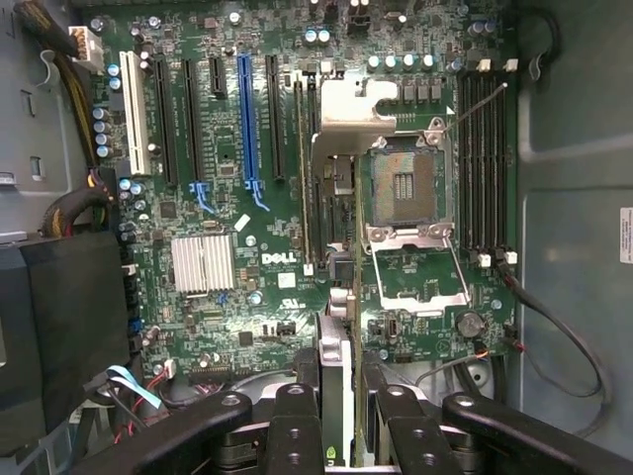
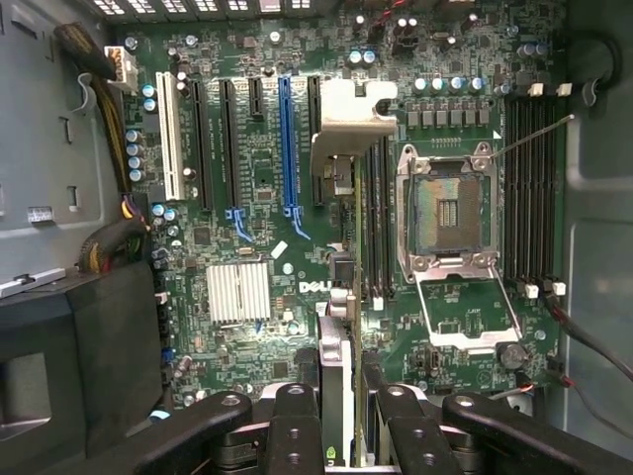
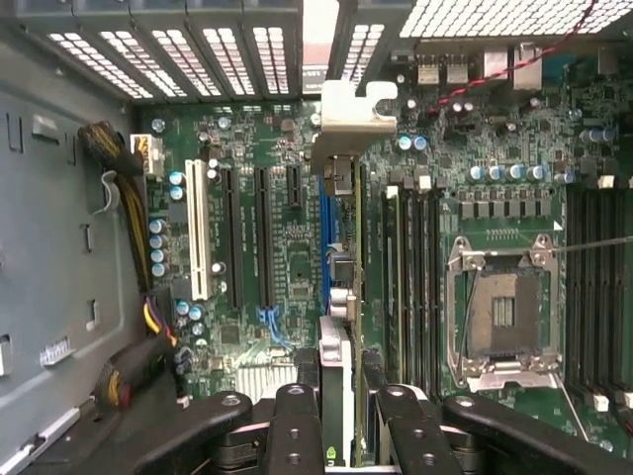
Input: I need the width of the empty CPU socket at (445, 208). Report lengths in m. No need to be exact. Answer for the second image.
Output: 0.08 m.
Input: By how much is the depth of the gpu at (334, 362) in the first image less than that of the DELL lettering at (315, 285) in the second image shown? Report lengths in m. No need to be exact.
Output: 0.16 m.
